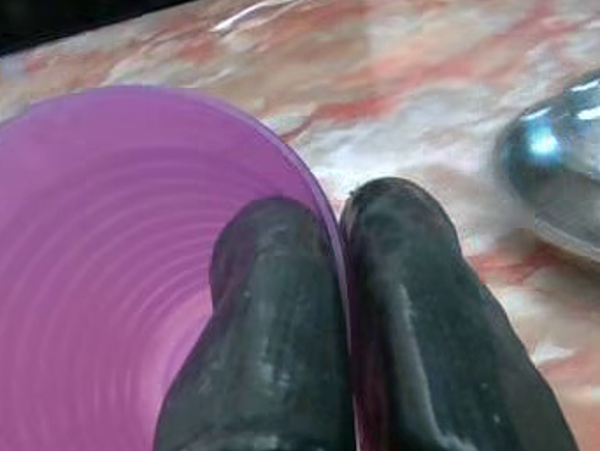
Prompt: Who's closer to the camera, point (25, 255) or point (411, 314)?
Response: Point (411, 314)

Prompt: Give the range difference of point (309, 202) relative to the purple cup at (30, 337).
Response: -0.9 inches

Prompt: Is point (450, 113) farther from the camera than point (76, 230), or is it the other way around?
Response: Point (450, 113)

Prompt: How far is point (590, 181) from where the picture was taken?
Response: 11.5 inches

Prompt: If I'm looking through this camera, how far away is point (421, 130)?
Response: 18.3 inches

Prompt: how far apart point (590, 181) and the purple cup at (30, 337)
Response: 9.4 inches

